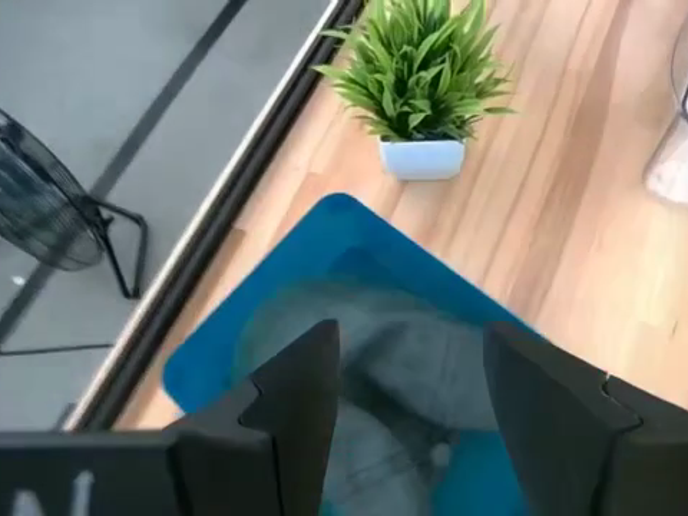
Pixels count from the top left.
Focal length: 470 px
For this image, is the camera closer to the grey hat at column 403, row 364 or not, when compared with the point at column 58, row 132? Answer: Yes
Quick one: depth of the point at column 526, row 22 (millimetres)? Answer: 463 mm
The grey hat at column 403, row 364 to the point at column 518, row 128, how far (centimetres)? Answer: 25.3 cm
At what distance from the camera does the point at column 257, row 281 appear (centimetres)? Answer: 35.1 cm
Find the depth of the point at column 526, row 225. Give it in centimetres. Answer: 38.1 cm
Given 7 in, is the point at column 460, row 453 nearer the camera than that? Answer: No
